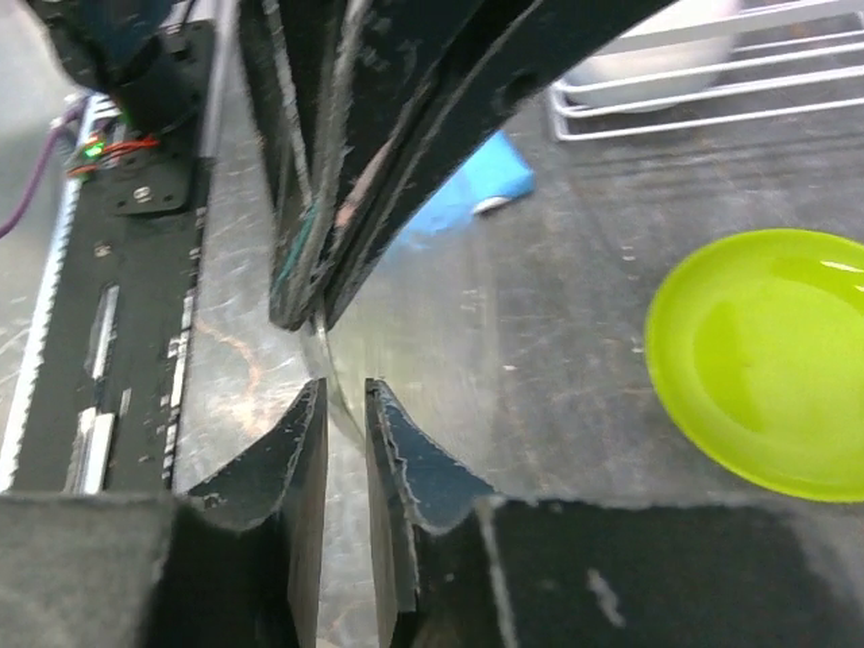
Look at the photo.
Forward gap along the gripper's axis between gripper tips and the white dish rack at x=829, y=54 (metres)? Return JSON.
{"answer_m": 0.304}

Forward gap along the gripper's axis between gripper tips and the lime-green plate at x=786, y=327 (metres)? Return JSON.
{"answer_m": 0.122}

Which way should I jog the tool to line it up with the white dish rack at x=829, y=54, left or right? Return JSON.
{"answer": "right"}

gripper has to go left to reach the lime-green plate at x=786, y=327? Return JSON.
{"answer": false}

